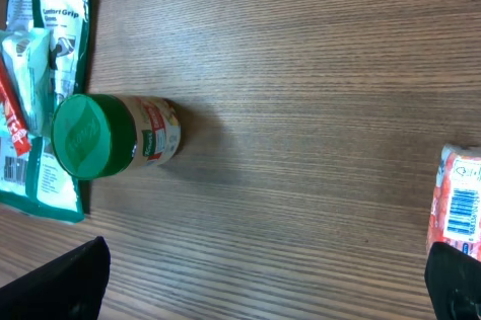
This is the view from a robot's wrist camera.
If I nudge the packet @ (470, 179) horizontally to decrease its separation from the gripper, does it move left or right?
left

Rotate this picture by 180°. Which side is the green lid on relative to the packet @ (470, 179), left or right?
right

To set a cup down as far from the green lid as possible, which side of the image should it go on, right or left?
right

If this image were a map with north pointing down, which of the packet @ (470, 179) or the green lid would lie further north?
the packet

